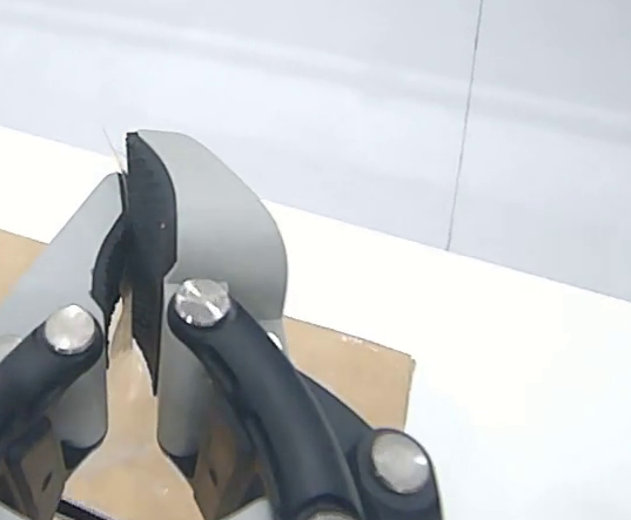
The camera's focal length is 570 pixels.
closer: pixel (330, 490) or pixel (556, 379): pixel (330, 490)
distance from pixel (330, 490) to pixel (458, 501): 407 mm
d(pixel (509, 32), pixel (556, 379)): 1194 mm
